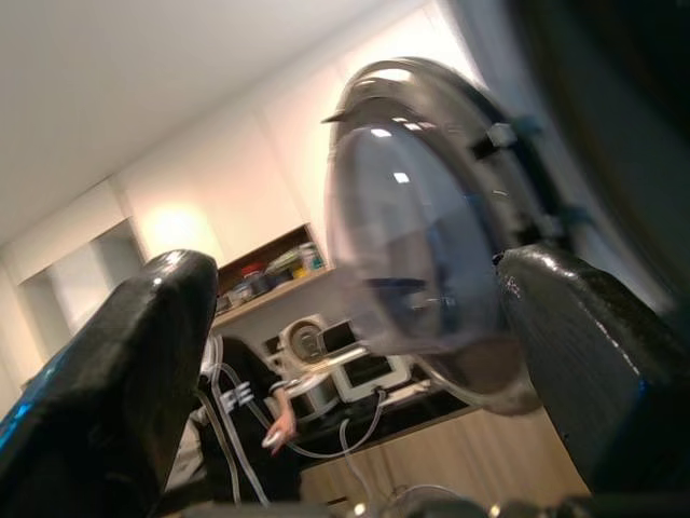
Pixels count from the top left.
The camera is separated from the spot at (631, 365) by 6.1 cm.
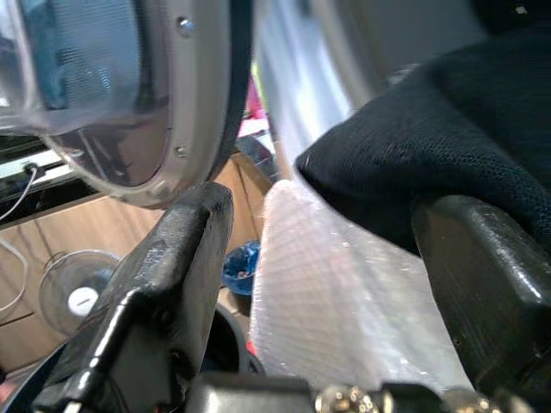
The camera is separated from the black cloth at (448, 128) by 8.7 cm.
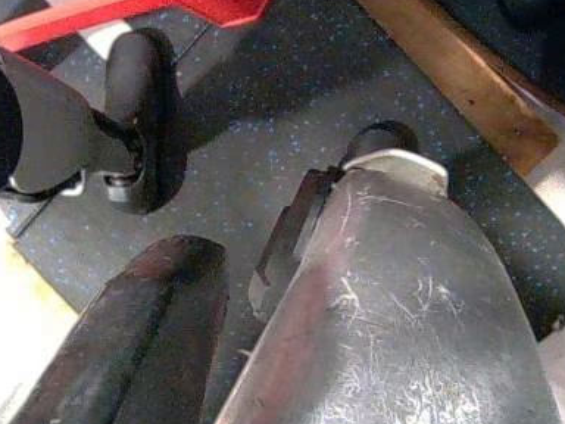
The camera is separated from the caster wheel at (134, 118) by 61.9 cm.
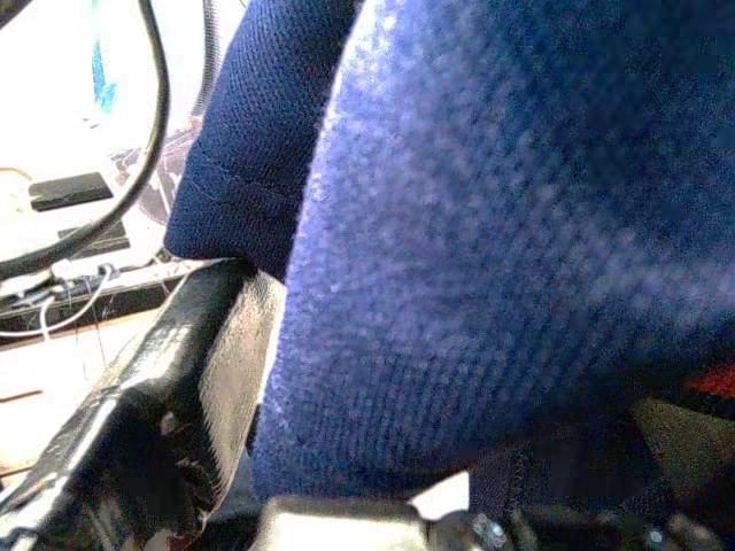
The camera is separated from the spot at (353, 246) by 5.5 cm.
